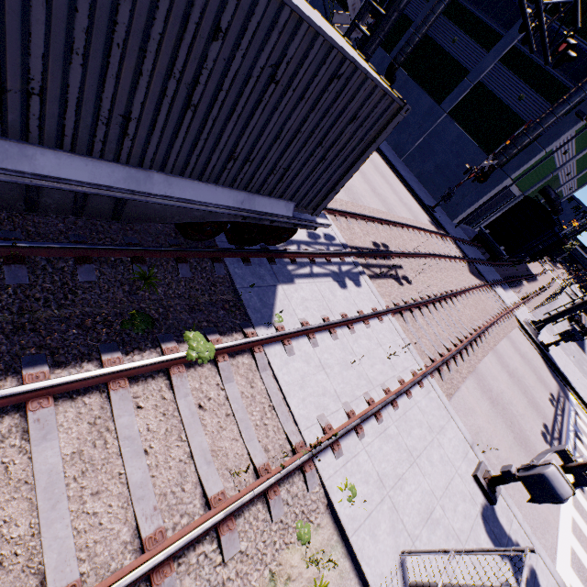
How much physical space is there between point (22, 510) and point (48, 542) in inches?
15.6

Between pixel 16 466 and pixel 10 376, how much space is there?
0.96 m

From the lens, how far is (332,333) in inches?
276

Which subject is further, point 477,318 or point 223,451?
point 477,318

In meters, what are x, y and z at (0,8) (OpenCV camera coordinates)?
(-2.26, -2.20, 2.26)

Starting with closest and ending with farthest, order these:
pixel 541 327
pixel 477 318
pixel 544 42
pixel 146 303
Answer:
1. pixel 146 303
2. pixel 544 42
3. pixel 477 318
4. pixel 541 327

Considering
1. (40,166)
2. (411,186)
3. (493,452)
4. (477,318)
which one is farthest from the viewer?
(411,186)

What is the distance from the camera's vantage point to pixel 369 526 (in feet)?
15.7

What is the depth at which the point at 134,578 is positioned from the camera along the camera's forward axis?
2.80m

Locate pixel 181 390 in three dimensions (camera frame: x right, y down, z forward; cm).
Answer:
(-163, 140, 425)

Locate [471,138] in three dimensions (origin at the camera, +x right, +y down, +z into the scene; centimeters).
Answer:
(1482, -1292, 2439)

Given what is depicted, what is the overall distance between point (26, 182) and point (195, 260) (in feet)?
9.49

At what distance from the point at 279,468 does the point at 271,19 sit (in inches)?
223

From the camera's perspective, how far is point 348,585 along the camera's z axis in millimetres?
4246

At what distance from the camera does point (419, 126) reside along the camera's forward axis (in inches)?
1070

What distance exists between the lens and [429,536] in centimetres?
539

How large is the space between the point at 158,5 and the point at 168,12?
0.31 ft

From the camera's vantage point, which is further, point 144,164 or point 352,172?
point 352,172

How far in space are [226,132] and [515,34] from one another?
99.2 ft

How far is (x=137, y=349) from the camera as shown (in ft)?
14.0

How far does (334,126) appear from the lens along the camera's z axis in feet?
15.5

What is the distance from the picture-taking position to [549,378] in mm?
16906

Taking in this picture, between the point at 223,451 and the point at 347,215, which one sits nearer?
the point at 223,451
